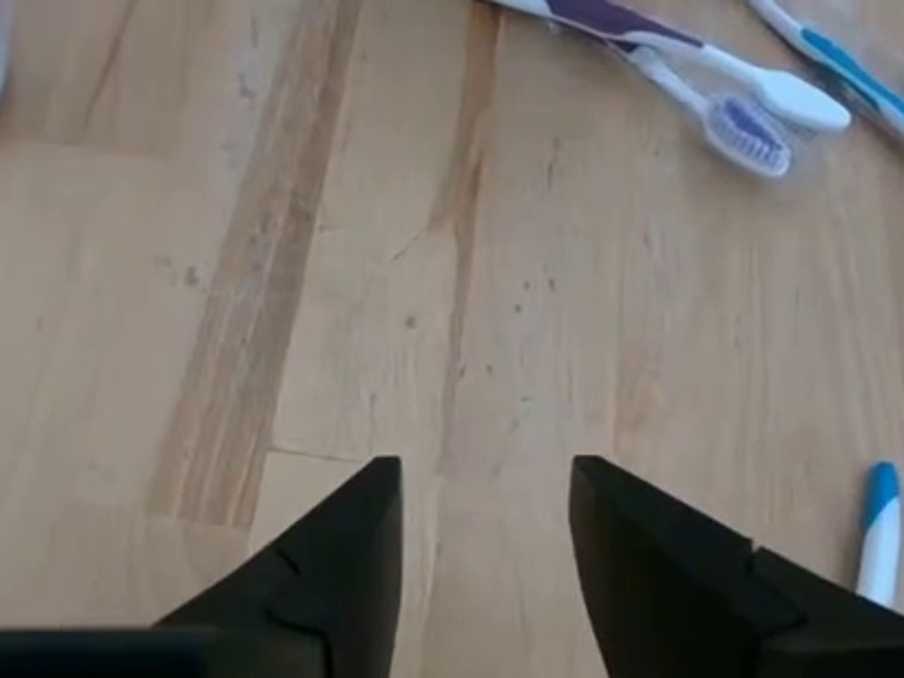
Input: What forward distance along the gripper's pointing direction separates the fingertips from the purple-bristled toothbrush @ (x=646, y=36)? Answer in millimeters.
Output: 179 mm
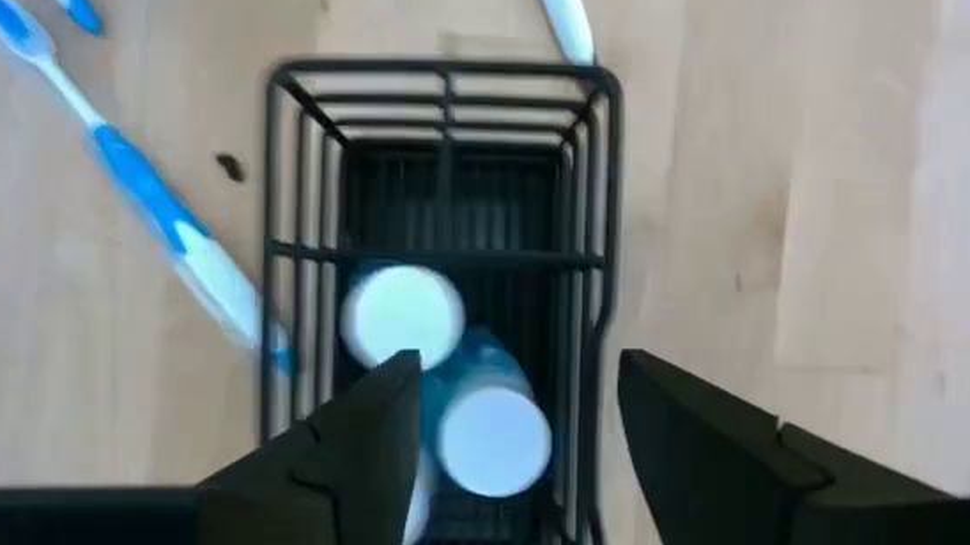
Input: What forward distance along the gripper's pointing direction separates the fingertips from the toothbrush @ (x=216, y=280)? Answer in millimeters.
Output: 99 mm
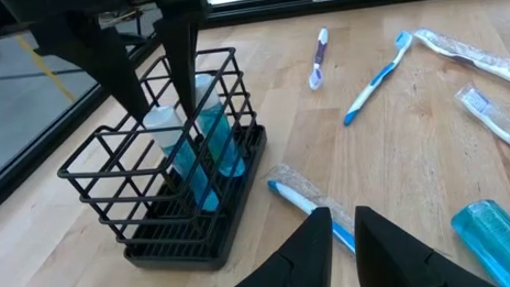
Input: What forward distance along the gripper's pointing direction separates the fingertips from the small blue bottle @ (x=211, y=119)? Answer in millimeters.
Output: 160 mm
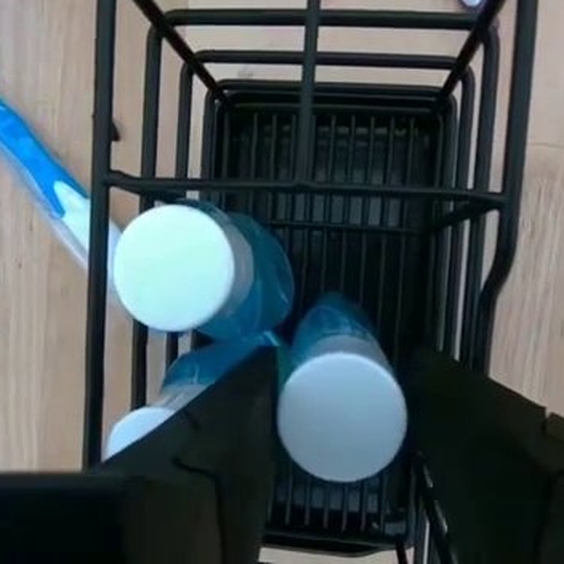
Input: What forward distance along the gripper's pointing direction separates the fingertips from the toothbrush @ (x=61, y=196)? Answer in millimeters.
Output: 89 mm
